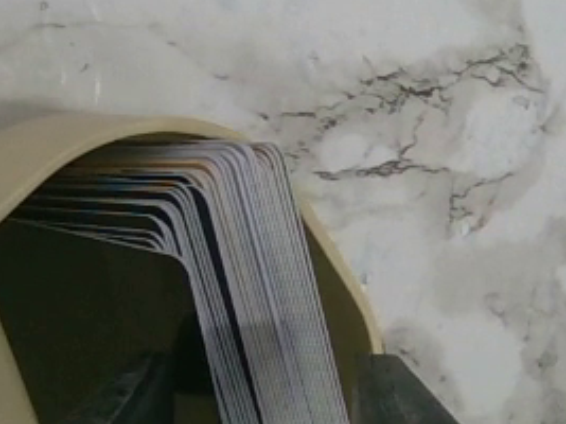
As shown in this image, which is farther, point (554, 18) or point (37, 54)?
point (554, 18)

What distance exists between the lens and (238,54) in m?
0.214

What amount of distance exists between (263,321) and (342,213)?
0.091m

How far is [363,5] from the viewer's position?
0.235 metres

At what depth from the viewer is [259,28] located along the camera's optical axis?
0.217m

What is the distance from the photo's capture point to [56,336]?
0.171m

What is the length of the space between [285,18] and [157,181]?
87 mm

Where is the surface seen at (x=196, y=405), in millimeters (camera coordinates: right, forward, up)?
(-14, 151, -32)

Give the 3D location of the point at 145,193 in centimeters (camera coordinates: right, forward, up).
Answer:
(-2.2, 14.7, 0.3)

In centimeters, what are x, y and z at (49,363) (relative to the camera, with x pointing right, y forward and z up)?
(-4.5, 17.7, -2.9)

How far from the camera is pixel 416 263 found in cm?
26.0

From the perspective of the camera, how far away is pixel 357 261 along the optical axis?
246mm

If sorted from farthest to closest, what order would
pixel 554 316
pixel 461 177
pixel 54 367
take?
1. pixel 554 316
2. pixel 461 177
3. pixel 54 367

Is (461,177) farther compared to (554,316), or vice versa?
(554,316)

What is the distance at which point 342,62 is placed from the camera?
9.19 inches

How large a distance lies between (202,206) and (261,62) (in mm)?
82

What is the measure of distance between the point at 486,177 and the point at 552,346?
0.071 metres

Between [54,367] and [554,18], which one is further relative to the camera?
[554,18]

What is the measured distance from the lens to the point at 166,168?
0.491ft

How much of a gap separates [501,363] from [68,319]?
167mm

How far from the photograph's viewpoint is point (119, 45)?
19.6 centimetres

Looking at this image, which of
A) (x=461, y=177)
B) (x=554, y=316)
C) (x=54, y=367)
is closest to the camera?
(x=54, y=367)

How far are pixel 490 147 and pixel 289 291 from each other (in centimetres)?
13.3
